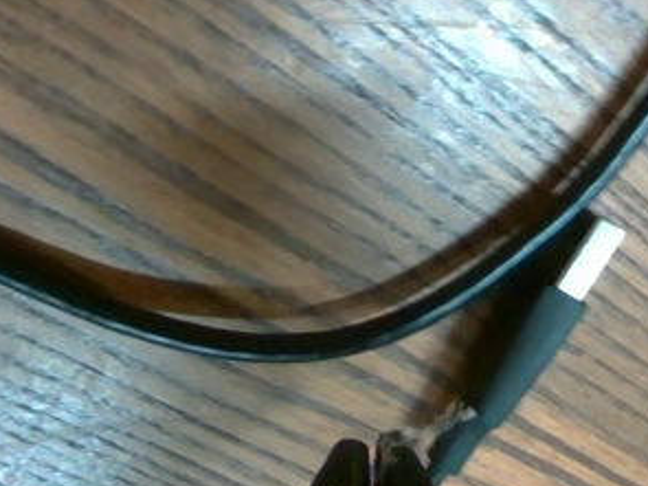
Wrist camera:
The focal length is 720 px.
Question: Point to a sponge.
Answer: no sponge in this image

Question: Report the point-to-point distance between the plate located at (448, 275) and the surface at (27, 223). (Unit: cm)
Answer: plate not visible

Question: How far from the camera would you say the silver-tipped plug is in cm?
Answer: 11.7

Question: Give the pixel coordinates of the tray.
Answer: not visible

